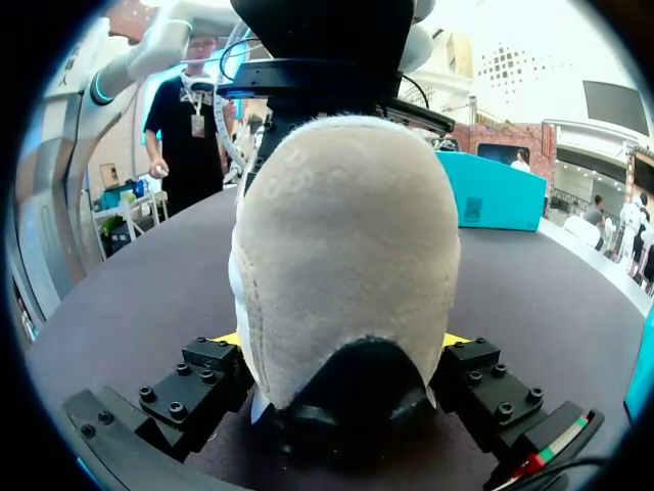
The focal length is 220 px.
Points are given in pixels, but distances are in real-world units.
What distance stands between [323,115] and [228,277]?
0.178 meters

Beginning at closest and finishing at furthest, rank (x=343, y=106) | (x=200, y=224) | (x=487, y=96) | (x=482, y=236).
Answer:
(x=343, y=106) → (x=482, y=236) → (x=200, y=224) → (x=487, y=96)

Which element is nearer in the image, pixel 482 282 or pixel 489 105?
pixel 482 282

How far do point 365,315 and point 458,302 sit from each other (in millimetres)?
158

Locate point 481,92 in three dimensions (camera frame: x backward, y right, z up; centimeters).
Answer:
(-390.1, 400.7, 455.5)

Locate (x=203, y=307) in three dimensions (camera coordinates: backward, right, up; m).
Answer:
(-0.154, -0.119, -0.048)

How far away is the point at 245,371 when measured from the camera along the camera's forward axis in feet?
0.252

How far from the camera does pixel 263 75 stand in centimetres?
8.0

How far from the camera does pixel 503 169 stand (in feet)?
1.041

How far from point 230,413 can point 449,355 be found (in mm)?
111

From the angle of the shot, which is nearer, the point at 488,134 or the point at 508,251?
the point at 508,251

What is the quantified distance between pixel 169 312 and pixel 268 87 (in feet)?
0.618

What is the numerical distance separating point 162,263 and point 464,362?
0.324 m

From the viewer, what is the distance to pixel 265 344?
54 mm

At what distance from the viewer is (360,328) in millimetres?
51

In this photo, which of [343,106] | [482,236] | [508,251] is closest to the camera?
[343,106]

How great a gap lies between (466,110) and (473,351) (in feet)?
23.504

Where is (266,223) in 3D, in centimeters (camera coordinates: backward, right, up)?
(-5.1, -1.9, 0.7)

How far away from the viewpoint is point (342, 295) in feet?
0.166

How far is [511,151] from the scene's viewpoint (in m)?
4.185

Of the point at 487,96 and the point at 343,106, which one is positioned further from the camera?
the point at 487,96

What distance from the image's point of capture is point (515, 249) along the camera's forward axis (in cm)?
28.4

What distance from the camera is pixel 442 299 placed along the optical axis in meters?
0.057
